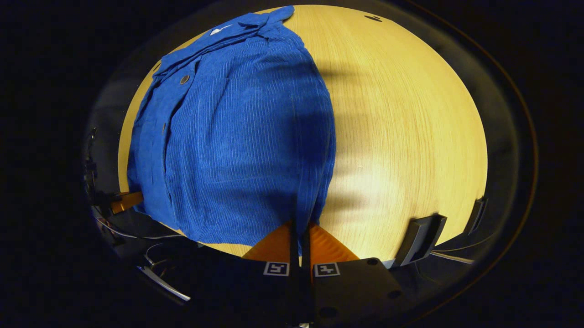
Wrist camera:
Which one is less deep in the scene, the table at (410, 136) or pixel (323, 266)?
pixel (323, 266)
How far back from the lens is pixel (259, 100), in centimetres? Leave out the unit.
13.3
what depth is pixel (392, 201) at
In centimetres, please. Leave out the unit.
12.4
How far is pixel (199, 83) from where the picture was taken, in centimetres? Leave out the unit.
14.6
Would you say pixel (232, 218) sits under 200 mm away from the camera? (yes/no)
Yes.
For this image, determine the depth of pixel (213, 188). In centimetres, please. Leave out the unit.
14.8
